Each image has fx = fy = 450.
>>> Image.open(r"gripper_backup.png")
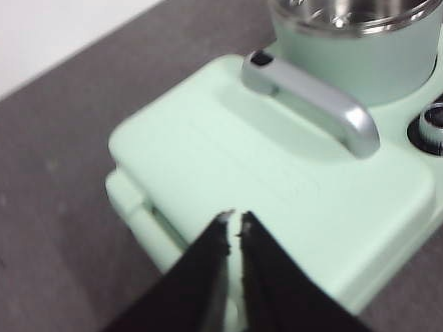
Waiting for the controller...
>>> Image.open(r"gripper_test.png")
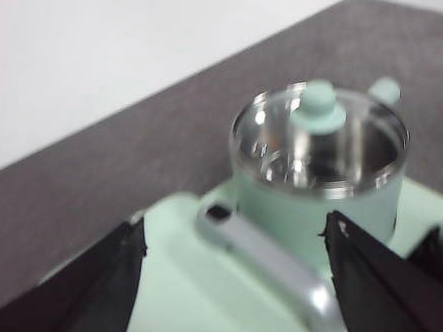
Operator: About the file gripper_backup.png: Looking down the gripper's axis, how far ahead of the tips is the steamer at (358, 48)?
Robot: approximately 27.0 centimeters
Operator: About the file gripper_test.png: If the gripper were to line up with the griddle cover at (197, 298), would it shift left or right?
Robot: left
